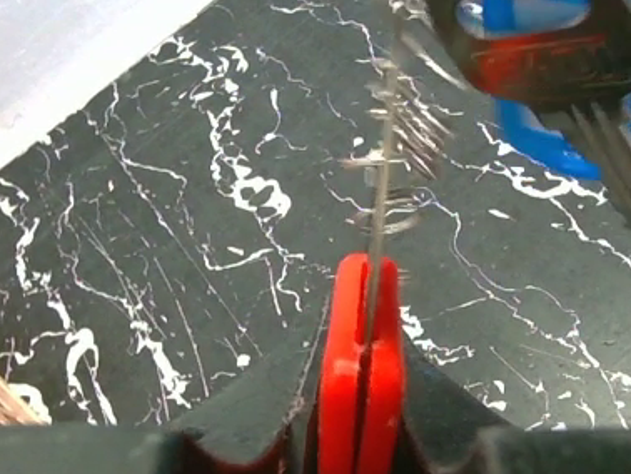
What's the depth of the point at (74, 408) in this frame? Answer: 343 millimetres
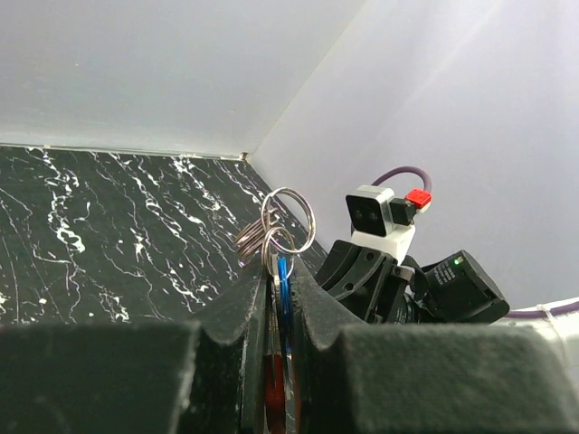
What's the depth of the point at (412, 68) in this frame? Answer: 758 millimetres
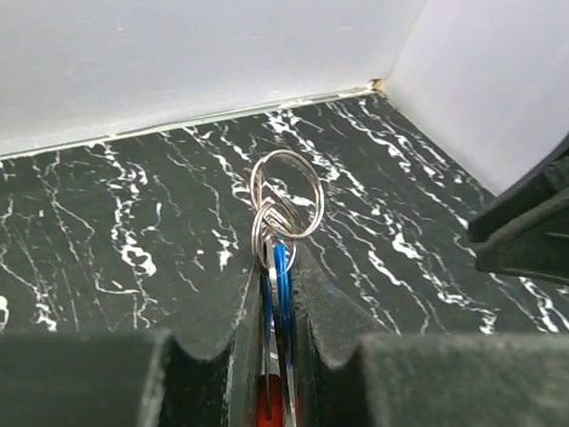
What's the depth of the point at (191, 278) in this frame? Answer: 476 millimetres
